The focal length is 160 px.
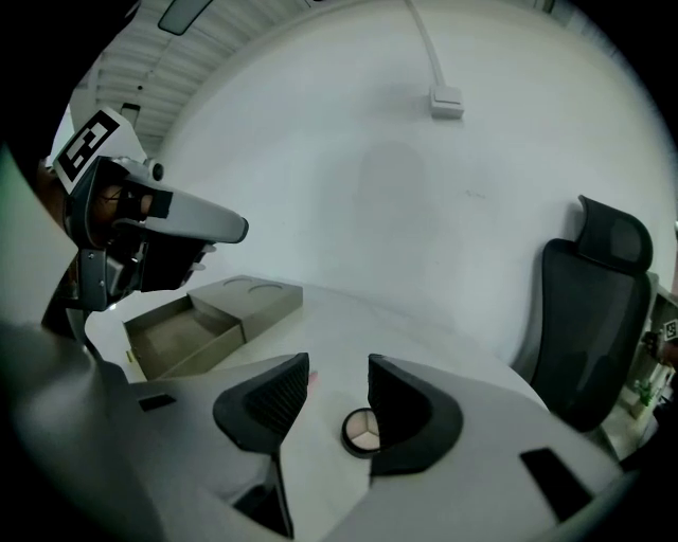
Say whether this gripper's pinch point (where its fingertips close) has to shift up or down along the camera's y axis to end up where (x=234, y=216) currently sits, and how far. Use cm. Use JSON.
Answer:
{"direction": "up", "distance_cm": 9.5}

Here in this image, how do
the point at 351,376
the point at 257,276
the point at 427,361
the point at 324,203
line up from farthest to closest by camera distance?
1. the point at 257,276
2. the point at 324,203
3. the point at 427,361
4. the point at 351,376

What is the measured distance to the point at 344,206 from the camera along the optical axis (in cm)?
45.9

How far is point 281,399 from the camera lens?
64 mm

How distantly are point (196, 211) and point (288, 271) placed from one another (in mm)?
522

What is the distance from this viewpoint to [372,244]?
45.1cm

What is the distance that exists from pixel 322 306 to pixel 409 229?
31.2 cm

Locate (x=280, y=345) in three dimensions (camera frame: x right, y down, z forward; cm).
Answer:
(-10.4, 12.7, 25.1)

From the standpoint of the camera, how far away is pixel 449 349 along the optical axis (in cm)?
25.0

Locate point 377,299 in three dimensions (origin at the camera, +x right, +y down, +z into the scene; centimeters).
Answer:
(11.3, 8.2, 47.4)

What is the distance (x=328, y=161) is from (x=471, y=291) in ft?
1.89

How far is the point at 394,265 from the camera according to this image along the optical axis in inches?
17.24

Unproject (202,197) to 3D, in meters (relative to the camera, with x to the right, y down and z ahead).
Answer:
(-0.877, -0.478, 0.772)

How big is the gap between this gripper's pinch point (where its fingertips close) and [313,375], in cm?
13.4

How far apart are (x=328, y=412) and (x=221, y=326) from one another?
256 mm

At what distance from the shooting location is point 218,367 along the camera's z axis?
18.0cm

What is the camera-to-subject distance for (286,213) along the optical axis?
0.54 metres

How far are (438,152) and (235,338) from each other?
618 millimetres

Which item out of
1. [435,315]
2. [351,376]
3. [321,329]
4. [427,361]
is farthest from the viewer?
[435,315]

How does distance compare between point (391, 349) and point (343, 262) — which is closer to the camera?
point (391, 349)

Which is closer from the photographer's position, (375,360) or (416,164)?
(375,360)

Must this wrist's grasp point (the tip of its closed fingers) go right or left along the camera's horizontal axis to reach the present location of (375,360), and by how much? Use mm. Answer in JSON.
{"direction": "right", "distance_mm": 28}

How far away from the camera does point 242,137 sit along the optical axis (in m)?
0.57

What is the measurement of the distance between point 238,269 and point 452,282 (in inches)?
34.54

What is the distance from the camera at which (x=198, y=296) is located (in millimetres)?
290

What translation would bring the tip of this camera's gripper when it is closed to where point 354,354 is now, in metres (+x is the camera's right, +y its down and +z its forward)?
(0.030, 0.083, 0.140)

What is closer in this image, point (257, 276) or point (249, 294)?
point (249, 294)
